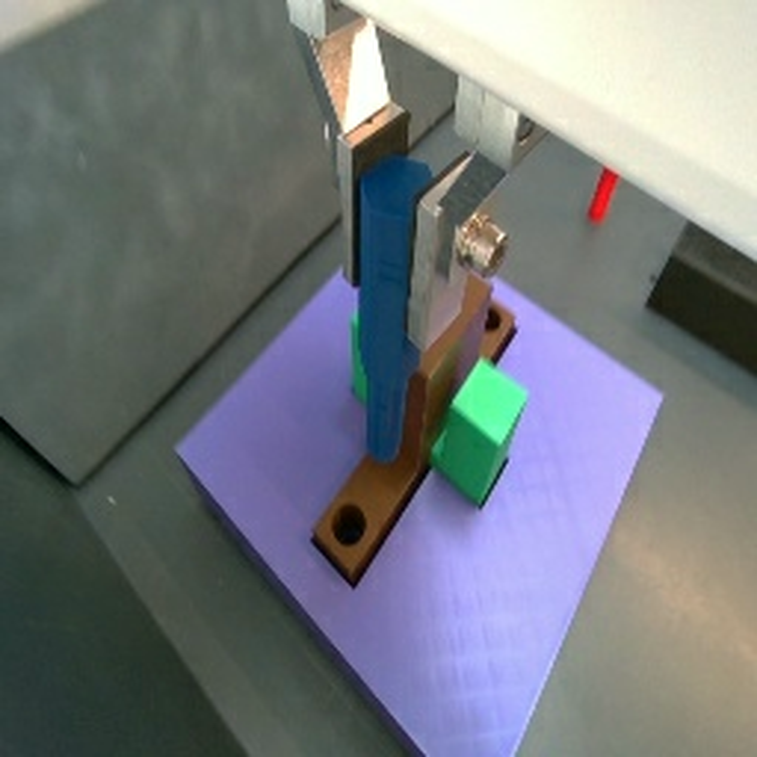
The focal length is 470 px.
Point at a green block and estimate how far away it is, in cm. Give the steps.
Location: (471, 447)
Opposite edges: (446, 414), (507, 445)
Span in pixels = √((507 - 446)² + (445 - 414)²) = 68 px
Physical span ≈ 3.3 cm
Distance = focal length × physical span / span in pixels = 470 × 3.3 / 68 = 22.8 cm
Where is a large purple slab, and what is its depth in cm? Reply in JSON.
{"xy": [459, 628], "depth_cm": 24.5}
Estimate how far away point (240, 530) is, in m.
0.27
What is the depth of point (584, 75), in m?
0.06
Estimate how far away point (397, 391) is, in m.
0.18
